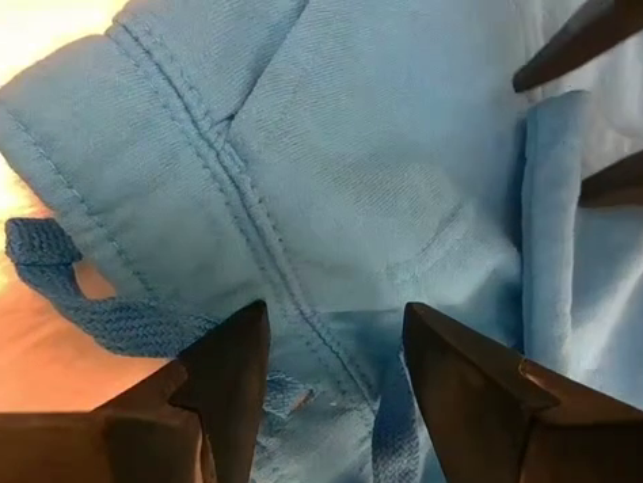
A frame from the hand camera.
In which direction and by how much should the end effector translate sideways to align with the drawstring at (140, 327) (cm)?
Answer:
The lateral move that lines the hand up with the drawstring at (140, 327) is 4.2 cm to the left.
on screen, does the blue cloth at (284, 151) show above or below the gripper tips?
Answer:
In the frame, the blue cloth at (284, 151) is above the gripper tips.
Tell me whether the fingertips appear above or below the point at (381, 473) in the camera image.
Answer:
The fingertips appear above the point at (381, 473) in the camera image.
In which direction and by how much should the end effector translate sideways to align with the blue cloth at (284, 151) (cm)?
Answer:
The lateral move that lines the hand up with the blue cloth at (284, 151) is 1.2 cm to the left.
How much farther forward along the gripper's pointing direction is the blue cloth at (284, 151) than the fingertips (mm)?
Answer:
Moving straight along its axis, the tool tip reaches the level of the blue cloth at (284, 151) after 10 mm.
